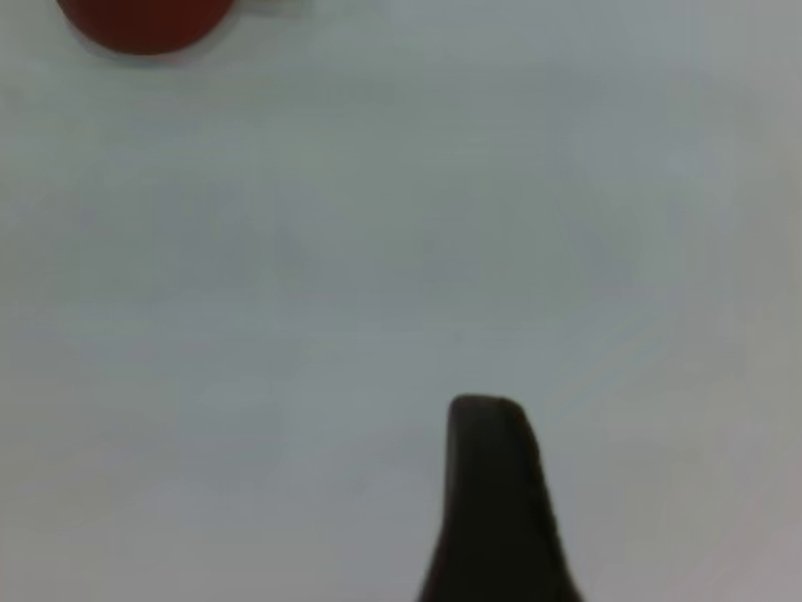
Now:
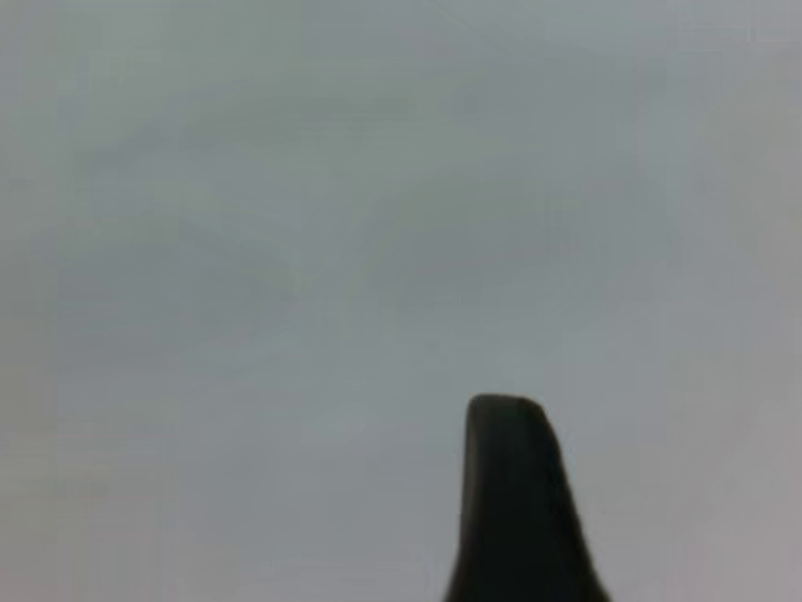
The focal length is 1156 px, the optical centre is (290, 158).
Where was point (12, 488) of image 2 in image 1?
[26, 426]
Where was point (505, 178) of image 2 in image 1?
[552, 185]
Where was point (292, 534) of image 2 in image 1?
[298, 508]
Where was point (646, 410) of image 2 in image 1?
[666, 433]
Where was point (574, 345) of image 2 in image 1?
[601, 360]
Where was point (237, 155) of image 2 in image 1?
[286, 128]
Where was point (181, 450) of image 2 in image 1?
[198, 411]
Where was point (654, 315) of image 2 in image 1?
[685, 340]
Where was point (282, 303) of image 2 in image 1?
[314, 280]
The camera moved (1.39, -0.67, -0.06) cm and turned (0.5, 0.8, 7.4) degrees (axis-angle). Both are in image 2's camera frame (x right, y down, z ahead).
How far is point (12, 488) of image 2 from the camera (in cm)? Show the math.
Same point in image 1: (26, 426)
Lens distortion: small
Corrected for the turn = (26, 426) rotated by (-0.5, -0.8, -7.4) degrees = (46, 470)
Shift in x = 46 - 12 = 34 px
Pixels from centre = 46 - 290 = -244 px
Depth = (focal length × move right - pixels from centre × move ahead) / shift = (1156 × 1.39 - (-244) × (-0.06)) / 34 = (1606.84 - 14.64) / 34 = 1592.2 / 34 = 46.8 cm
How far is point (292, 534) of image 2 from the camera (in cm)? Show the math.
Same point in image 1: (298, 508)
Lens distortion: small
Corrected for the turn = (298, 508) rotated by (-0.5, -0.8, -7.4) degrees = (328, 516)
Shift in x = 328 - 292 = 36 px
Pixels from centre = 328 - 290 = 38 px
Depth = (focal length × move right - pixels from centre × move ahead) / shift = (1156 × 1.39 - 38 × (-0.06)) / 36 = (1606.84 - (-2.28)) / 36 = 1609.12 / 36 = 44.7 cm
